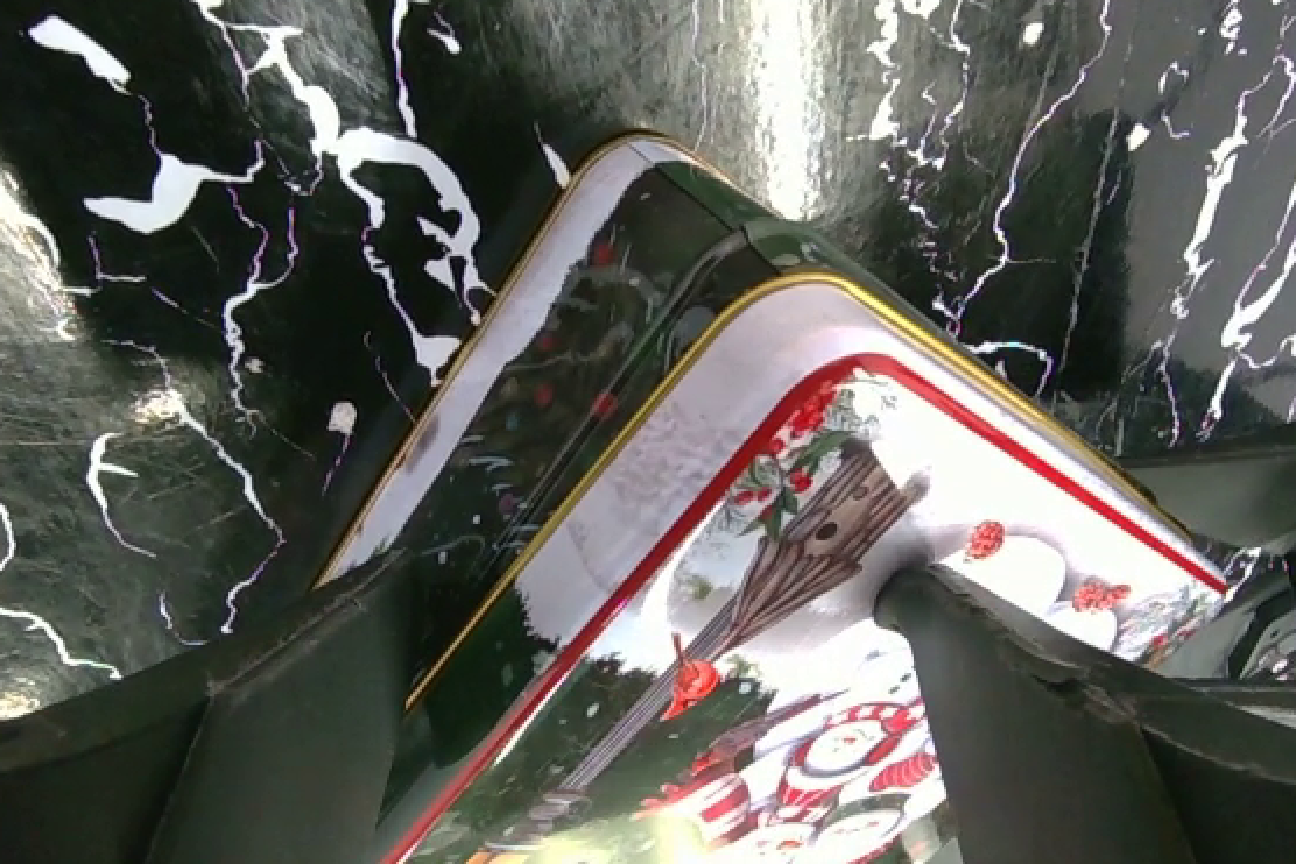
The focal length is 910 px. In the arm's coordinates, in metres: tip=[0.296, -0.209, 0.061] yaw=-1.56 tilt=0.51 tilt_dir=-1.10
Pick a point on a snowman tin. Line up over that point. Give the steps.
Snowman tin: pixel (707, 776)
Going straight down, the gripper lands at: (665, 575)
Error right in the picture ≈ 0.002 m
Error up in the picture ≈ -0.038 m
Picture right, in the arm's axes = (cos(yaw), sin(yaw)) = (cos(-1.56), sin(-1.56)) = (0.011, -1.000)
Picture up, in the arm's axes = (-sin(yaw), cos(yaw)) = (1.000, 0.011)
Move = error right * picture right + error up * picture up = 0.002 * (0.011, -1.000) + (-0.038) * (1.000, 0.011) = (-0.038, -0.002) m
Goal = tip + move = (0.296, -0.209) + (-0.038, -0.002) = (0.258, -0.211) m
Length of the move = sqrt((-0.038)^2 + (-0.002)^2) = 0.038 m
Lined up before the move (within 0.02 m)? 0.038 >= 0.02, so no
